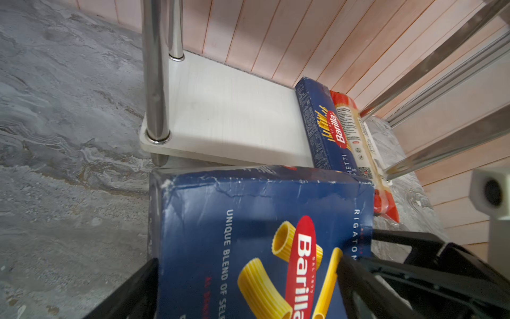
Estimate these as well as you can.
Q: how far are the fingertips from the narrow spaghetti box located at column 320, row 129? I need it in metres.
Approximately 0.285 m.
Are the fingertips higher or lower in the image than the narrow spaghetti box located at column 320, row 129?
In the image, the fingertips appear lower than the narrow spaghetti box located at column 320, row 129.
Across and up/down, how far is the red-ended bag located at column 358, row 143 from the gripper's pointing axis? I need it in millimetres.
Shift 226 mm right and 39 mm down.
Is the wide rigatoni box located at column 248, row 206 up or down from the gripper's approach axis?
Move the gripper up.
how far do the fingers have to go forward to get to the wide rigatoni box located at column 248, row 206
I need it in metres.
That'd be 0.021 m.
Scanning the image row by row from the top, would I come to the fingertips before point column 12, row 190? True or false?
False.
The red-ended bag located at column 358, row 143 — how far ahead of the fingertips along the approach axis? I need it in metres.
About 0.277 m, forward only.
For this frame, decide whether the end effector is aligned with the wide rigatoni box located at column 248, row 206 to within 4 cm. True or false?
true
